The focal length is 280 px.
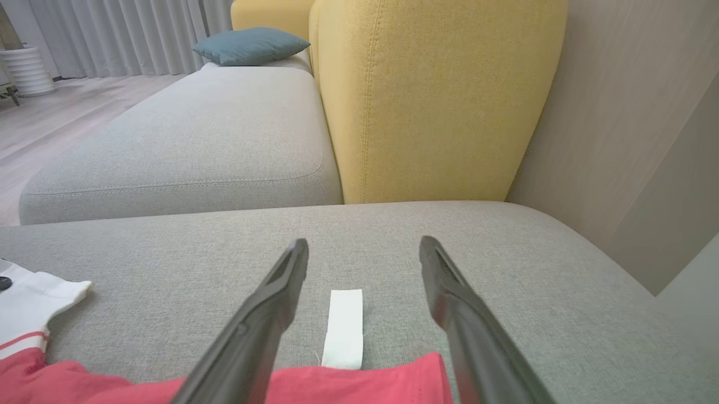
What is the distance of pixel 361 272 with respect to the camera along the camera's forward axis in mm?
249

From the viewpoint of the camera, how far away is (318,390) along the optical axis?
144 millimetres

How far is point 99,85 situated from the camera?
2.54 metres

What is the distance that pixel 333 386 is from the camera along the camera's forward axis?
0.15 metres

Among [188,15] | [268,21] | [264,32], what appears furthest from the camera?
[188,15]

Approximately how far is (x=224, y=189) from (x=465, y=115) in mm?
401

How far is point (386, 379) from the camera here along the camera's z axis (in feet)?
0.50

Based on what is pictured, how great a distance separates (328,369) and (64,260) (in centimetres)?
28.1

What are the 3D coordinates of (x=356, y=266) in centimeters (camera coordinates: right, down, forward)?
(-0.3, 3.9, 25.4)

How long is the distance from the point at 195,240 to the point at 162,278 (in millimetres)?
55

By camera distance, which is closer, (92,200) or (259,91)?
(92,200)

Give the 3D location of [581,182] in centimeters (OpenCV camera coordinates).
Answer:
(32.4, -6.2, 39.7)

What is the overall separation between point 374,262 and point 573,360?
167 mm

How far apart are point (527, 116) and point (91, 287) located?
557mm

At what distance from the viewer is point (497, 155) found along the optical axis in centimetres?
44.9

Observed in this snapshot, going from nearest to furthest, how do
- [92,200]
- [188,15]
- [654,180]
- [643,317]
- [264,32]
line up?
[643,317]
[654,180]
[92,200]
[264,32]
[188,15]

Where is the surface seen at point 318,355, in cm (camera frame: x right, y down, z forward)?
(-2.7, 8.8, 18.4)

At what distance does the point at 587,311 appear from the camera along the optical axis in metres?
0.23

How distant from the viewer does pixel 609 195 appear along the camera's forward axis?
14.15 inches

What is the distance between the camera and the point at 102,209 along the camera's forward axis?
43.8 cm

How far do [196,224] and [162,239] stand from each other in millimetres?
36

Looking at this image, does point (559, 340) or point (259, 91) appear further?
point (259, 91)

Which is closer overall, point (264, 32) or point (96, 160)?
point (96, 160)
